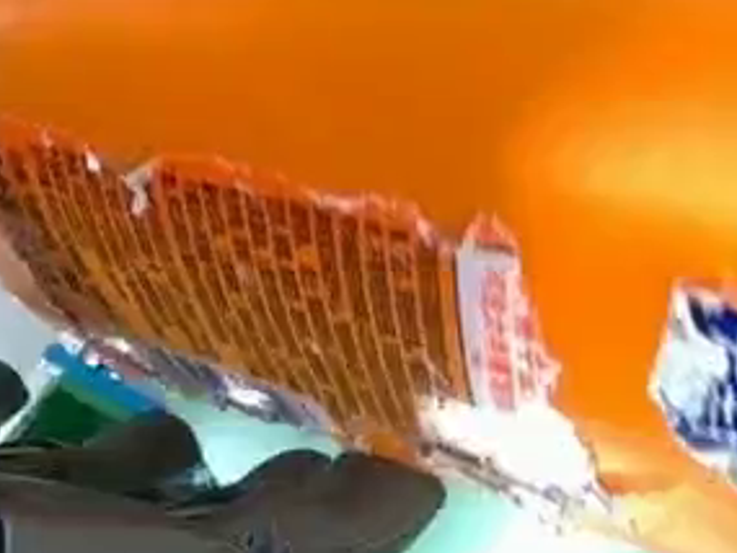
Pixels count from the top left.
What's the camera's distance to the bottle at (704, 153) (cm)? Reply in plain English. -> The bottle at (704, 153) sits 8.2 cm from the camera.
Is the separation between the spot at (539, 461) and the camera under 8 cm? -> nope
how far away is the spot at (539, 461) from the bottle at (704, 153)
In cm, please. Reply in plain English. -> distance from the bottle at (704, 153) to the spot at (539, 461) is roughly 3.7 cm
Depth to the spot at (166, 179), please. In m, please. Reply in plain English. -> From where the picture was taken, the spot at (166, 179) is about 0.107 m away.
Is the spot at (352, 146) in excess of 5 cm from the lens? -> yep
